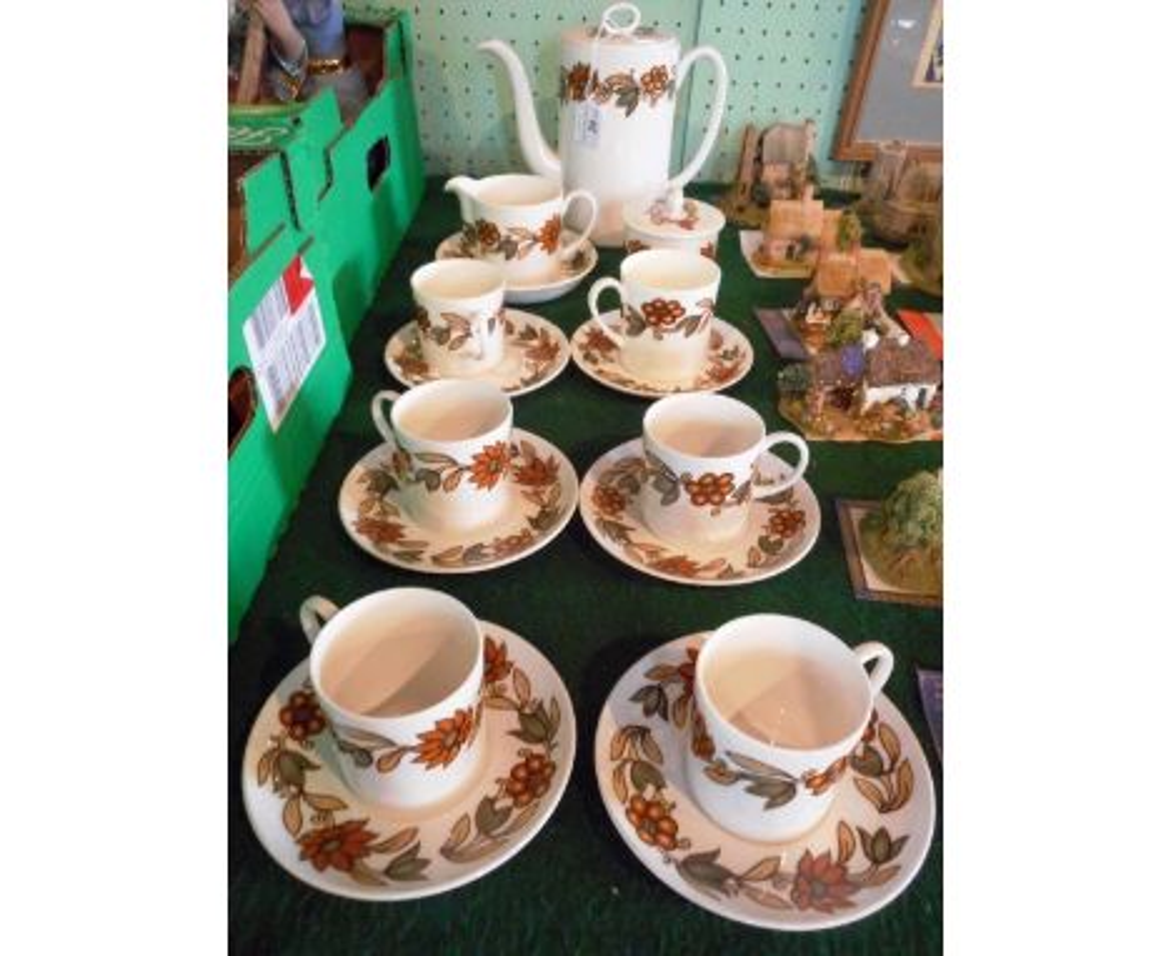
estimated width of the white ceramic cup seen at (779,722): 0.059 metres
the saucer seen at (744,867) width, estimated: 0.118 metres
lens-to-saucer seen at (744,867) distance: 0.353 metres
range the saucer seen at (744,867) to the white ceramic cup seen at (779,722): 0.056 metres
